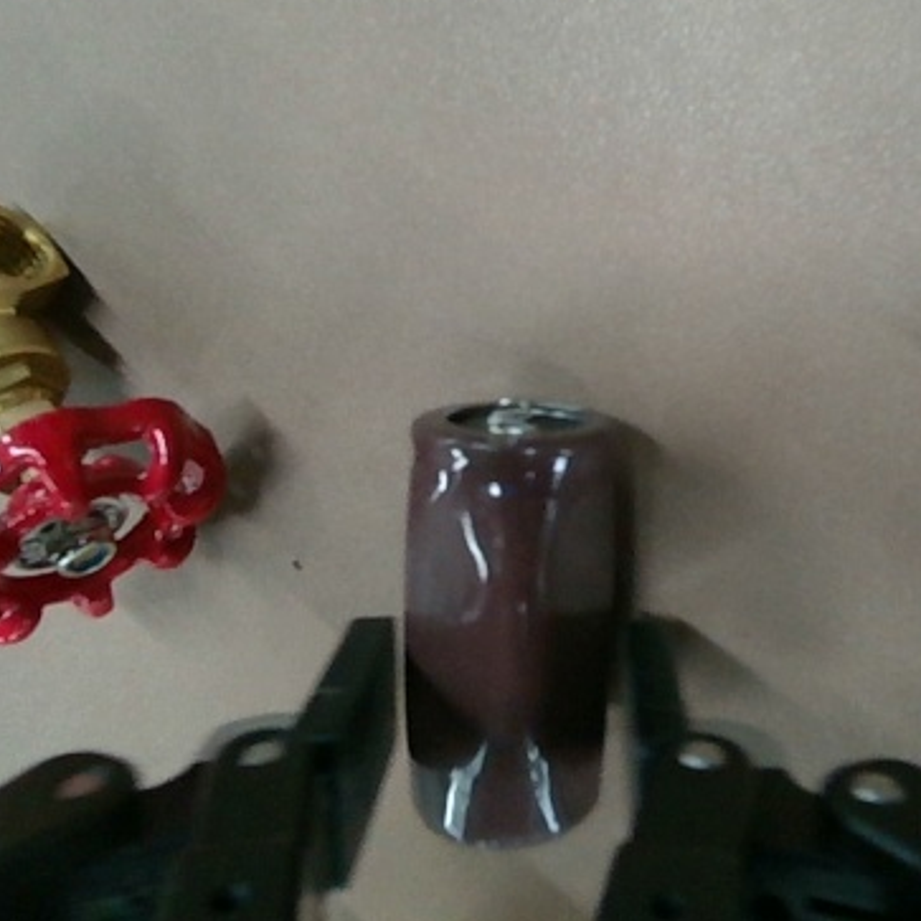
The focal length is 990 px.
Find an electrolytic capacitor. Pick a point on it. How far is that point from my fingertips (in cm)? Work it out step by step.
Where the fingertips would meet: at (504, 709), depth ≈ 16.4 cm
Electrolytic capacitor: at (516, 610), depth ≈ 13.7 cm
Ahead = object depth - fingertip depth = 13.7 - 16.4 = -2.7 cm
Right of the fingertips ≈ 0.3 cm
Down from the fingertips ≈ -2.4 cm
Straight-line distance = sqrt(ahead^2 + right^2 + down^2) = sqrt((-2.7)^2 + 0.3^2 + (-2.4)^2) = 3.6 cm
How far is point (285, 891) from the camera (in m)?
0.09
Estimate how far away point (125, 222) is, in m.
0.18
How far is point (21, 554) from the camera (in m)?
0.15
